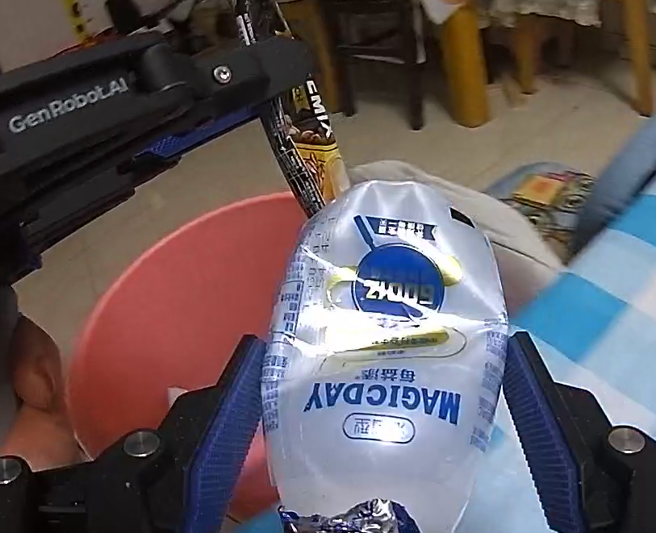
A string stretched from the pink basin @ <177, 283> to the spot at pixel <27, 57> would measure 121 inches.
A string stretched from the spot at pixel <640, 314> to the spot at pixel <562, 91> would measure 56 inches.
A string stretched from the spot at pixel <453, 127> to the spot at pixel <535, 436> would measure 57 inches.
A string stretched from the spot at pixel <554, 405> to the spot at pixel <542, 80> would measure 68 inches.
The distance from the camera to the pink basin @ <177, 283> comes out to 14 inches.
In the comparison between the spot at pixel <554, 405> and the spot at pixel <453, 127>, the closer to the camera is the spot at pixel <554, 405>.
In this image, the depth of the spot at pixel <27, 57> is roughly 99 inches.
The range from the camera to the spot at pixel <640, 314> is 10 inches.
